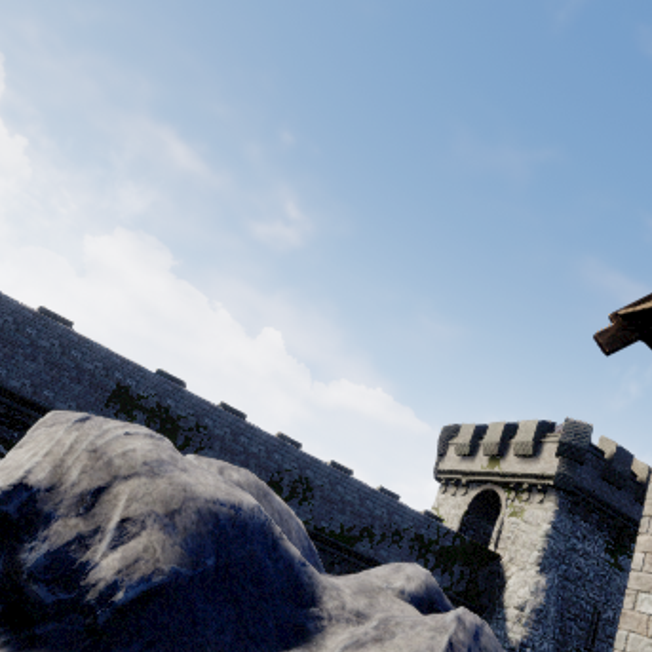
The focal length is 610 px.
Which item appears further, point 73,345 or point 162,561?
point 73,345

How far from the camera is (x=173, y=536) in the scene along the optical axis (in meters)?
3.18

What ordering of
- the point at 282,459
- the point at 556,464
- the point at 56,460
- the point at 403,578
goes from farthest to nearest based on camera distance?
1. the point at 556,464
2. the point at 282,459
3. the point at 403,578
4. the point at 56,460

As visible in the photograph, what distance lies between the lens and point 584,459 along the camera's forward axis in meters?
26.6

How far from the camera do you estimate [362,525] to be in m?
25.5

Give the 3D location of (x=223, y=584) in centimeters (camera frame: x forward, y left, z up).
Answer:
(339, 49, -135)

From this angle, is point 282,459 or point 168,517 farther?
point 282,459

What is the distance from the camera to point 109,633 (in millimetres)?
2705

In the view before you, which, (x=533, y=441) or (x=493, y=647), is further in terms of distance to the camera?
(x=533, y=441)

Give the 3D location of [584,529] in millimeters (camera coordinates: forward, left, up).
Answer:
(27019, -12240, -9549)

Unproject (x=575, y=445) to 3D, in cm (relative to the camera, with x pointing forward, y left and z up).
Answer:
(2683, -1172, -559)

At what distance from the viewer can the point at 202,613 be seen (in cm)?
308

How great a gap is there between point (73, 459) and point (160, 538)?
598 mm

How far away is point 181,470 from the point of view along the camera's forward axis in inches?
144

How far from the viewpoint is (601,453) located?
1091 inches

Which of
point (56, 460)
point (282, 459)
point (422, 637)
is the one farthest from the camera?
point (282, 459)

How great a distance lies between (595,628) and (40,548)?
30.0m

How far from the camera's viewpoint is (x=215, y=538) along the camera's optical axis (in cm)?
347

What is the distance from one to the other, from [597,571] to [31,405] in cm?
2428

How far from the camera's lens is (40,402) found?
21.8 metres

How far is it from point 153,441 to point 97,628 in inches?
48.4

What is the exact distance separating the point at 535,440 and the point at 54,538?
2898 cm

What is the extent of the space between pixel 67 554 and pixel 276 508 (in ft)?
8.68
